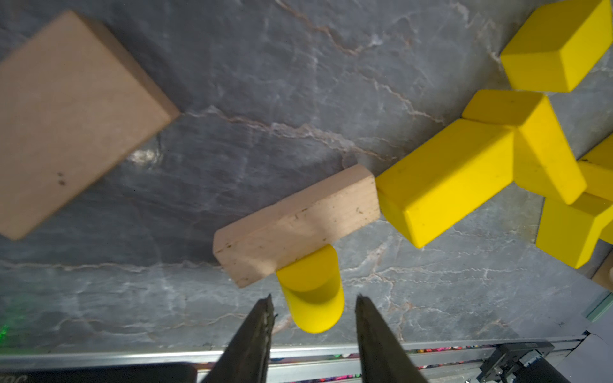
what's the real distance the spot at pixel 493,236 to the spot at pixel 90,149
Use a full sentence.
The real-world distance between the spot at pixel 493,236 and the spot at pixel 90,149 is approximately 9.9 inches.
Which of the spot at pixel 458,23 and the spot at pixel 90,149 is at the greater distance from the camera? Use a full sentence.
Of the spot at pixel 458,23 and the spot at pixel 90,149, the more remote from the camera is the spot at pixel 458,23.
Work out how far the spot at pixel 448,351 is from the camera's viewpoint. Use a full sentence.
Looking through the camera, the spot at pixel 448,351 is about 10.4 inches away.
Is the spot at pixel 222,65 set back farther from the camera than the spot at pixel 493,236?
no
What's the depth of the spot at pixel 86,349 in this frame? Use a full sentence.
The scene depth at the spot at pixel 86,349 is 4.1 inches.
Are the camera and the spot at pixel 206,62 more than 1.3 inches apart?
yes
